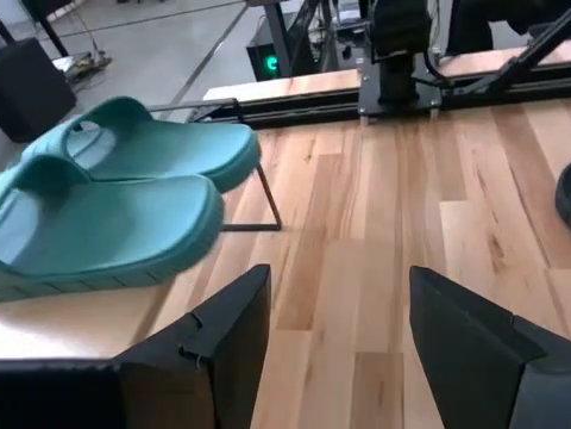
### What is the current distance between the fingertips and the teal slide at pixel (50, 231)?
10.8 in.

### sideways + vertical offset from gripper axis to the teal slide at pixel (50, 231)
Left: 8.2 in / down: 2.1 in.

